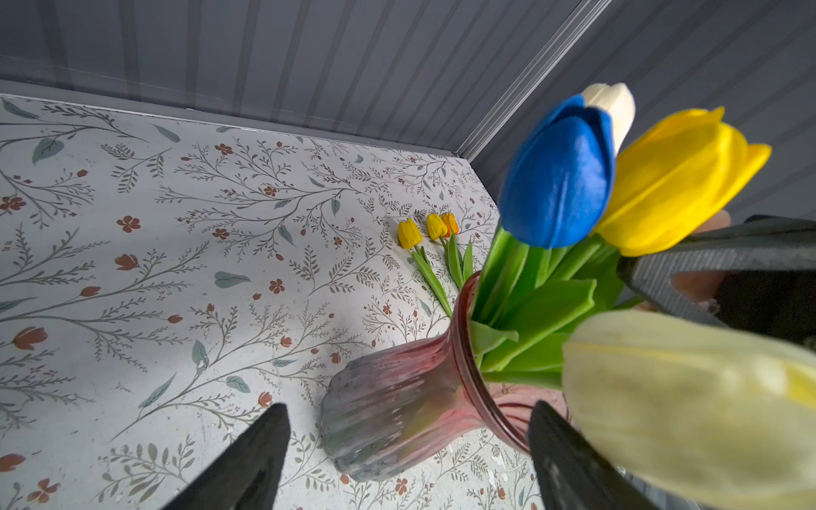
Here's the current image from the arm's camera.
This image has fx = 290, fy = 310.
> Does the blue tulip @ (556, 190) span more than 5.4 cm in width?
No.
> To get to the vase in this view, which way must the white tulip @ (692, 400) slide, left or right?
Left.
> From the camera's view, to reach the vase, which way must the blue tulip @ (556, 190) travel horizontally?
Left.
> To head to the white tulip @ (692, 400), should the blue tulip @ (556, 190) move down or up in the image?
Down.
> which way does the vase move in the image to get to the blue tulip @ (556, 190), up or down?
Up.
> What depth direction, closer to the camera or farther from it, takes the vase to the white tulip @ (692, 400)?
Closer.
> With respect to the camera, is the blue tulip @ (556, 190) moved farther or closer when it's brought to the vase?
Farther.
